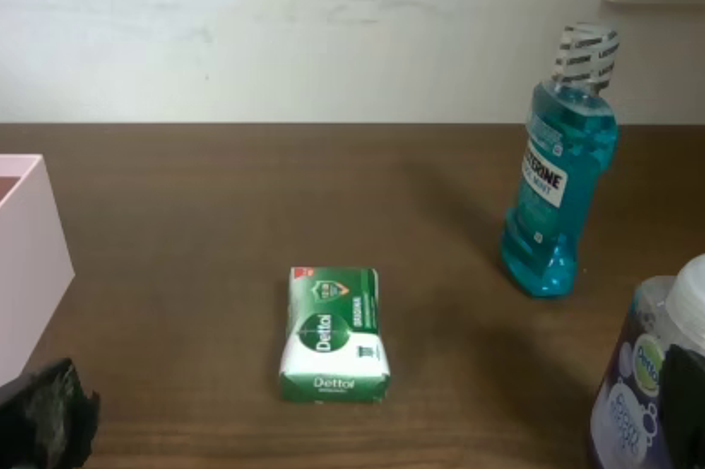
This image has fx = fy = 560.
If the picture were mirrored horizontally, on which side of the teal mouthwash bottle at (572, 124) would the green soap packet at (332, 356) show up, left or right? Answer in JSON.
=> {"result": "right"}
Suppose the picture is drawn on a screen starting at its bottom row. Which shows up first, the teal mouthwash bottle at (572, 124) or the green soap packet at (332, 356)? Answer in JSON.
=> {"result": "the green soap packet"}
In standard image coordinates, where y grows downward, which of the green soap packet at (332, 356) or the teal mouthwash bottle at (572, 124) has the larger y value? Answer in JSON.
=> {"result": "the green soap packet"}
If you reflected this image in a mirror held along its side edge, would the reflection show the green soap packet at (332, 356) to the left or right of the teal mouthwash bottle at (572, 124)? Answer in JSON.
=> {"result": "right"}
